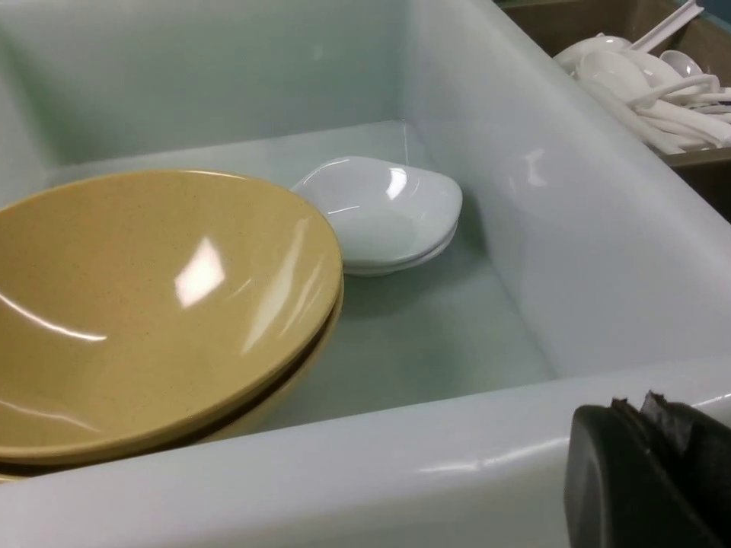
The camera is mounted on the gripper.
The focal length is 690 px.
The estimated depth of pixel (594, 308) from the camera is 0.359 m.
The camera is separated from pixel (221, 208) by 0.432 m.
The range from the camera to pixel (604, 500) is 0.088 m.
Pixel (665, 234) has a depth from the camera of 0.293 m.
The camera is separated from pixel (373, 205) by 0.541 m.
